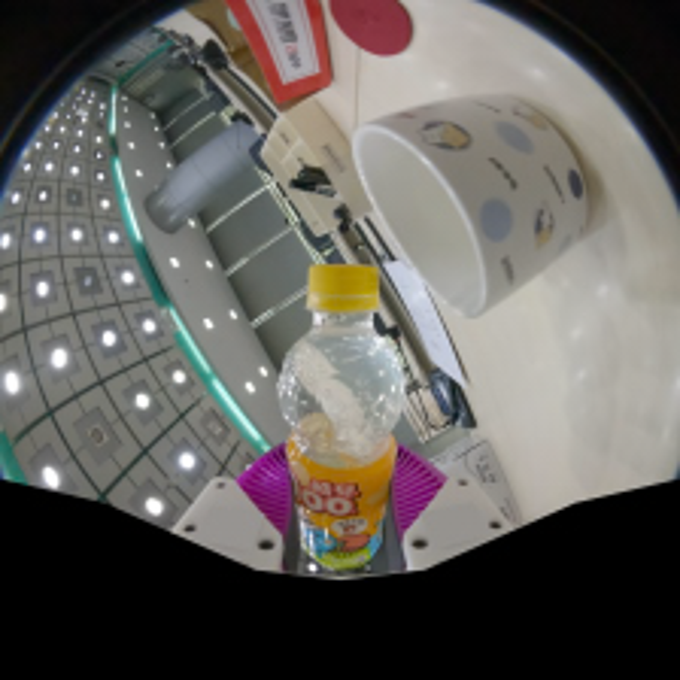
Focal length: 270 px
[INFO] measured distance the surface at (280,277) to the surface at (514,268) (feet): 18.8
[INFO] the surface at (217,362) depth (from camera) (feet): 11.9
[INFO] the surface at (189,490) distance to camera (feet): 6.2
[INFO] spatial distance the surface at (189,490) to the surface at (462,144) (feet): 9.2
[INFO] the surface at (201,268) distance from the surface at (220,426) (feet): 10.6
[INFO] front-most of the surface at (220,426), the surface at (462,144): surface at (462,144)
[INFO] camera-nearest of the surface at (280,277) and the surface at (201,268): surface at (201,268)
